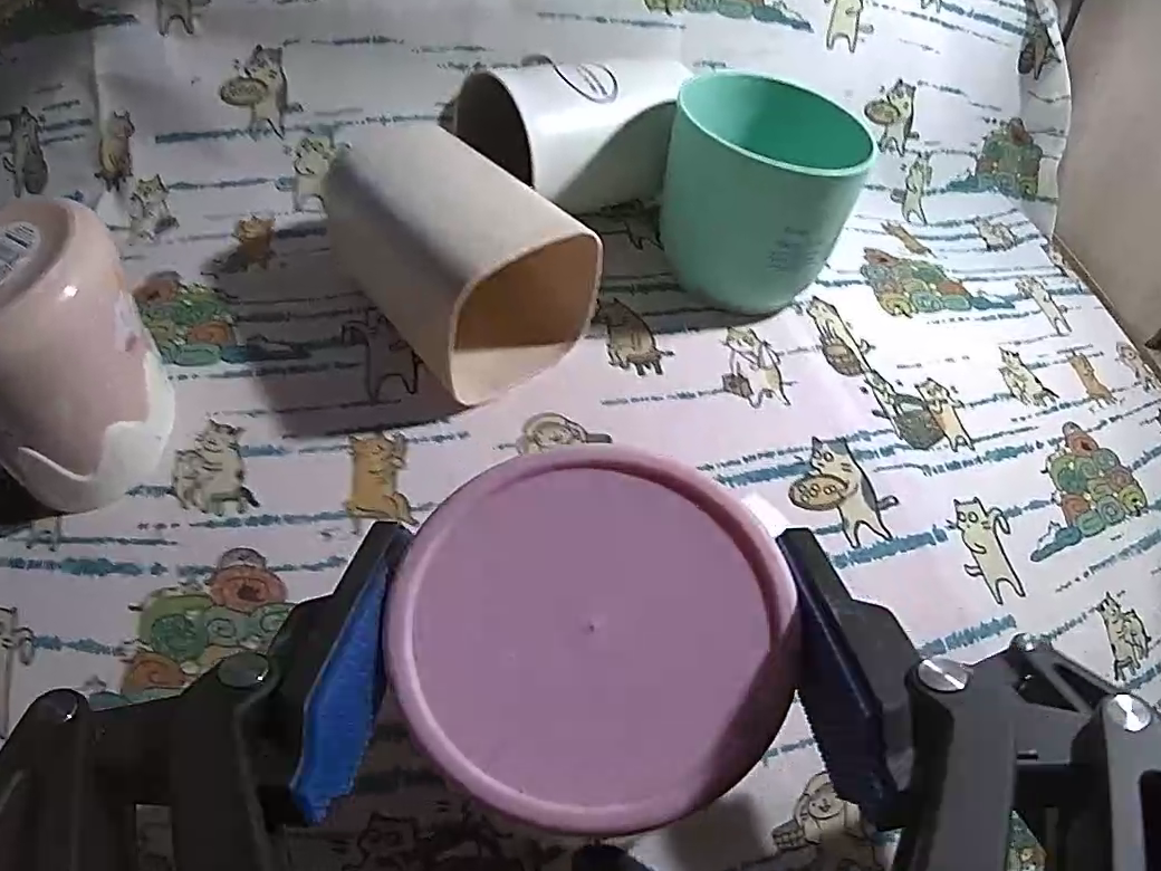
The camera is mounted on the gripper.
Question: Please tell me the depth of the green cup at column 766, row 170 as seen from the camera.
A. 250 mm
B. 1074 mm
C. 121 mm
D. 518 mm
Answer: A

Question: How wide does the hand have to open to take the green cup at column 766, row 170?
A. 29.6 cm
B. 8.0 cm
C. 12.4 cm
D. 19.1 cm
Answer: B

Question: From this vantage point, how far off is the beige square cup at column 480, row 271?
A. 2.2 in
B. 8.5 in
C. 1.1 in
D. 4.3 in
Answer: B

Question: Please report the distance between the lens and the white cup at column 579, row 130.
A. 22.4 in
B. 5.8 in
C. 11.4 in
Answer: C

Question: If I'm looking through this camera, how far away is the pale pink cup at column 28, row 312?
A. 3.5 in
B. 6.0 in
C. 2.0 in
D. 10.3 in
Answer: B

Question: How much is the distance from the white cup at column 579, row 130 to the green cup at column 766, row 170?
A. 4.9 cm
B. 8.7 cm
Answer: B

